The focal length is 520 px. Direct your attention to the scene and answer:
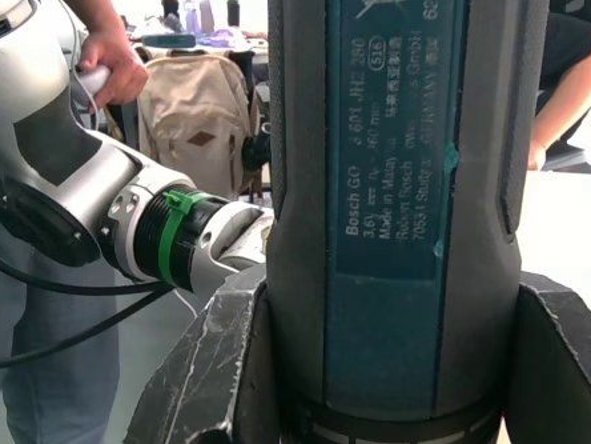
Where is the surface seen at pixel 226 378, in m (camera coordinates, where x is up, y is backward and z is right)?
(-0.018, -0.063, -0.008)

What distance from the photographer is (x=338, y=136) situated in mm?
63

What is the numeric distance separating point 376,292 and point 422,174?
0.65 inches

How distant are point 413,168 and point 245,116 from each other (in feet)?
4.087

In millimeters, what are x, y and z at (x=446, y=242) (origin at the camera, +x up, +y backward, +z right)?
(-3, -64, 19)

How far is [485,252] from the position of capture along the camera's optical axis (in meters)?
0.065

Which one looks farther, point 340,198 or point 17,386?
point 17,386

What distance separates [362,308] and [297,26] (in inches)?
1.41

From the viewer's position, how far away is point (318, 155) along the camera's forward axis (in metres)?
0.065

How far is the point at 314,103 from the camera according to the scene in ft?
0.208

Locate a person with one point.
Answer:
(3, 291)

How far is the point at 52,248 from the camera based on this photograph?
300mm

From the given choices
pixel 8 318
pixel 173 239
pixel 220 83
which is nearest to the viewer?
pixel 173 239

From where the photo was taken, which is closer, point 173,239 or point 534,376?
point 534,376

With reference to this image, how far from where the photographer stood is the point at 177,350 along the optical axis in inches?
2.70

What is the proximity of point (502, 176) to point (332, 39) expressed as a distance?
26 mm

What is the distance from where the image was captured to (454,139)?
0.198 feet

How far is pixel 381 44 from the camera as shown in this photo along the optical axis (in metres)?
0.059
